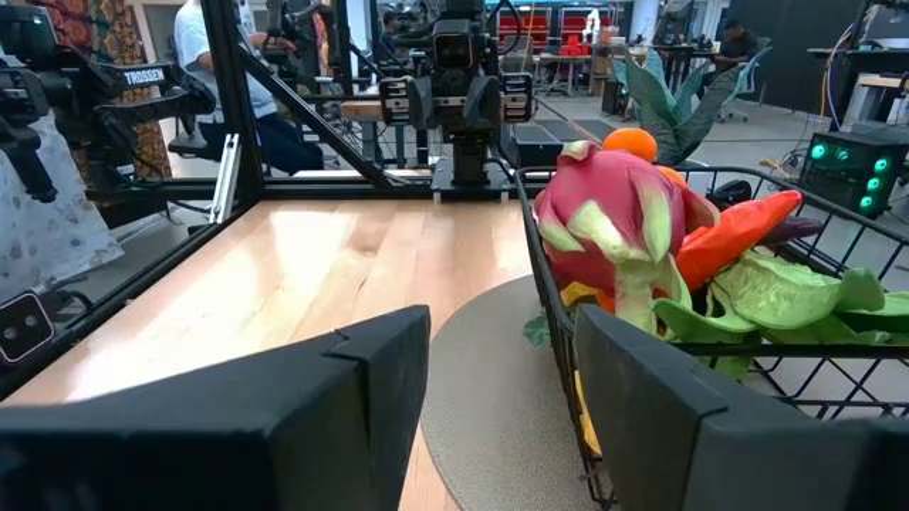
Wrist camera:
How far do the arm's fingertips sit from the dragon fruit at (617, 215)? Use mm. 158mm
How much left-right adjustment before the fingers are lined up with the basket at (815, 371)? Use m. 0.25m to the right
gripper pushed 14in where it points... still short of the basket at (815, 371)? no
